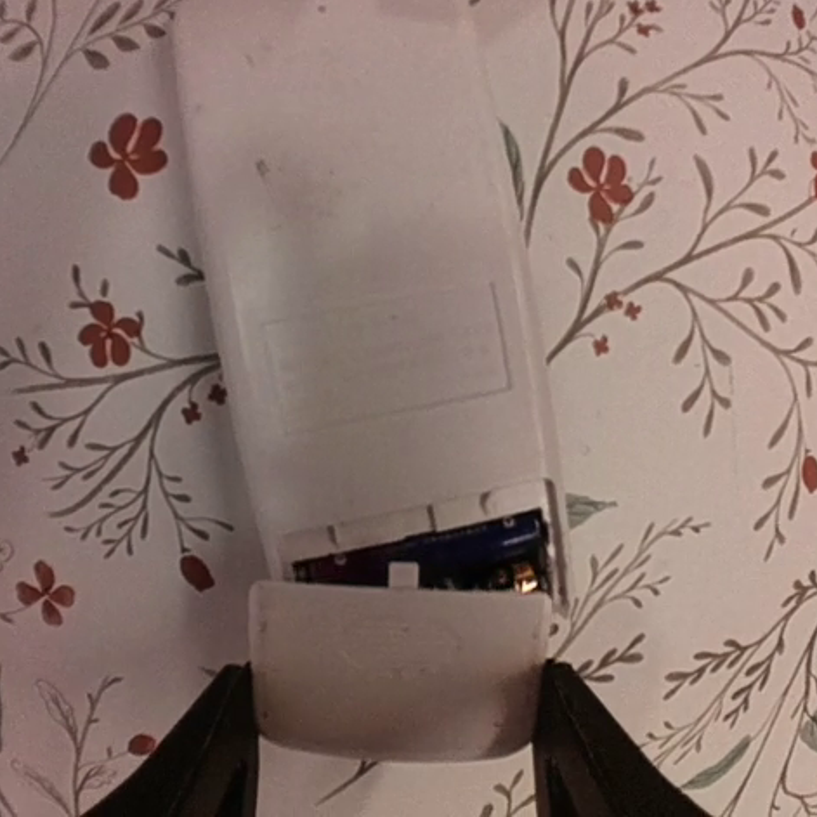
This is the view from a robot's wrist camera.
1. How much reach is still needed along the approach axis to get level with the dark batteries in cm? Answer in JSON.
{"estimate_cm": 1.7}
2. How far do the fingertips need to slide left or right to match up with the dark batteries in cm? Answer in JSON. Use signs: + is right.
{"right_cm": 1.0}
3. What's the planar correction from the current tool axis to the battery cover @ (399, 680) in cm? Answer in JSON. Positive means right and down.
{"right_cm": 0.1, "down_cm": -0.8}
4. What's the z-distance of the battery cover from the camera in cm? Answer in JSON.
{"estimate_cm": 8.7}
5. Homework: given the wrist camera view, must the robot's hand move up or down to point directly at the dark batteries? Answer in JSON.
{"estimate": "up"}
